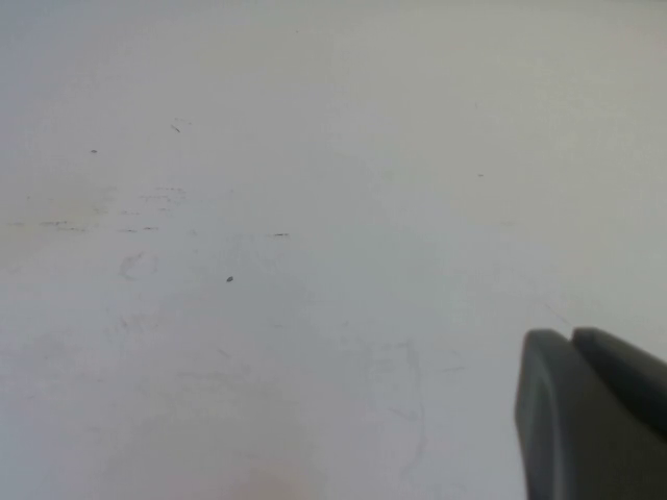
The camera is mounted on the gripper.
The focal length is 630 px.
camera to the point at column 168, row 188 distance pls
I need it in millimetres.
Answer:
~421 mm
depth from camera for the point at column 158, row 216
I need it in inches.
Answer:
~15.7 in
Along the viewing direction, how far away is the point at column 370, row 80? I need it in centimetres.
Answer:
~52.1 cm
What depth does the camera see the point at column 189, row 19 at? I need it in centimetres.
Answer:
~60.7 cm
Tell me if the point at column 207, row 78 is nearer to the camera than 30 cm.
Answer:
no
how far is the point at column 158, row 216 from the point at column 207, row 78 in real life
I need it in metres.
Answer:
~0.179 m
